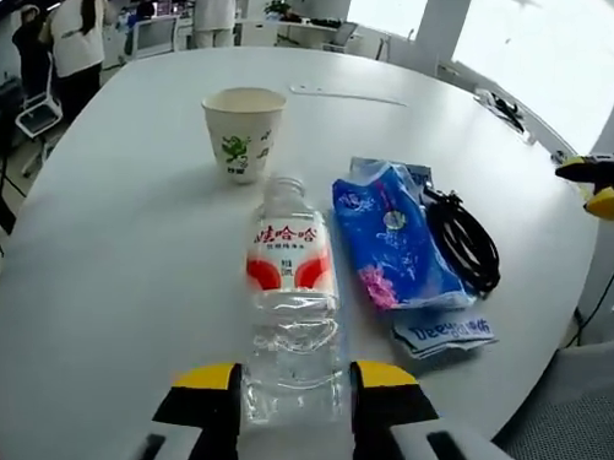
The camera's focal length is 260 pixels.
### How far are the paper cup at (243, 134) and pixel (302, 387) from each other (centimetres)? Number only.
18.6

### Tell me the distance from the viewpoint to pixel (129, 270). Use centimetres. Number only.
16.4

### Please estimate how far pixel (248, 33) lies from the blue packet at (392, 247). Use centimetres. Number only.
322.4

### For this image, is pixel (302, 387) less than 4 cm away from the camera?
no

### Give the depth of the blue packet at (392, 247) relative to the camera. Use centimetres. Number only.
19.4

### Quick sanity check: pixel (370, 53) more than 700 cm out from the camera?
no

